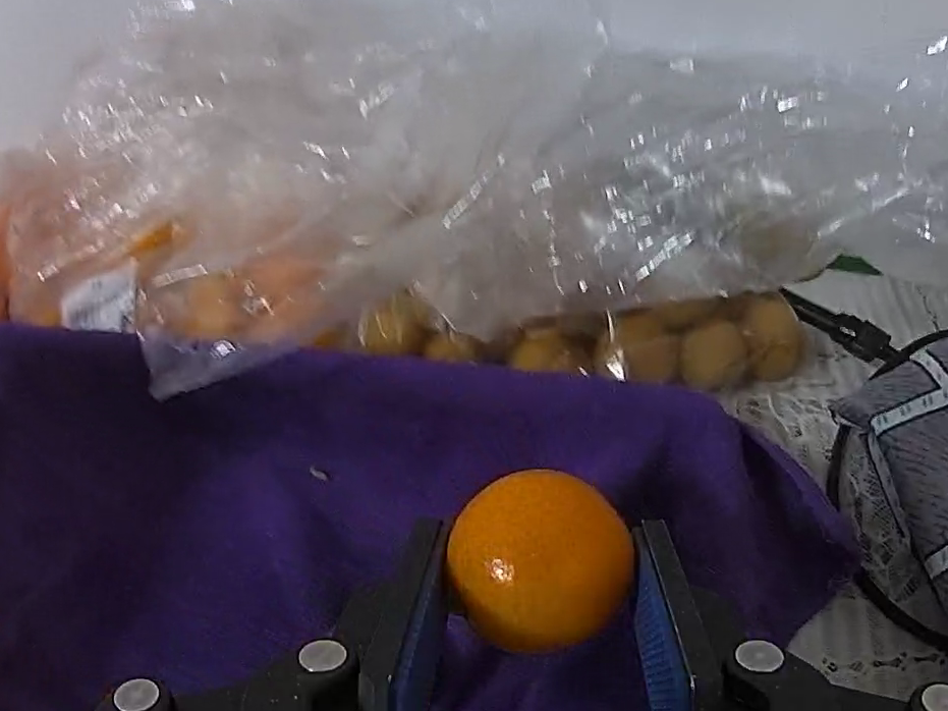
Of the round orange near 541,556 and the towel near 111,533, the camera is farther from the towel.
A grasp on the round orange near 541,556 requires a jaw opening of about 32 millimetres.
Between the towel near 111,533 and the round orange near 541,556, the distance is 168 millimetres.
